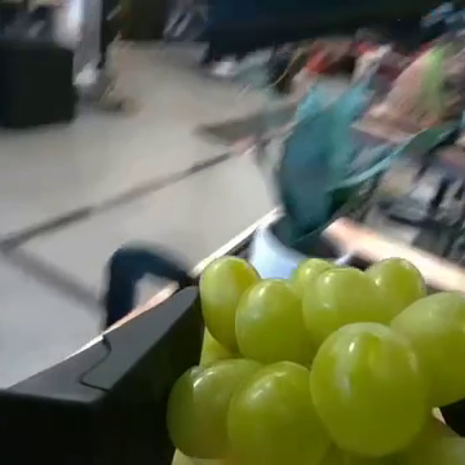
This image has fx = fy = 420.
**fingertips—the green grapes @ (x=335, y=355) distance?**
My estimate: 4.0 centimetres.

